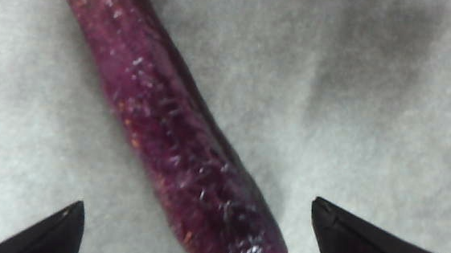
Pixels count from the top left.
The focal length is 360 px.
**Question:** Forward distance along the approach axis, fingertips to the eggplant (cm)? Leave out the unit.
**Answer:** 1.9

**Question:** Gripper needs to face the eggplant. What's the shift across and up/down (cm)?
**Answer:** left 0.8, then up 2.2

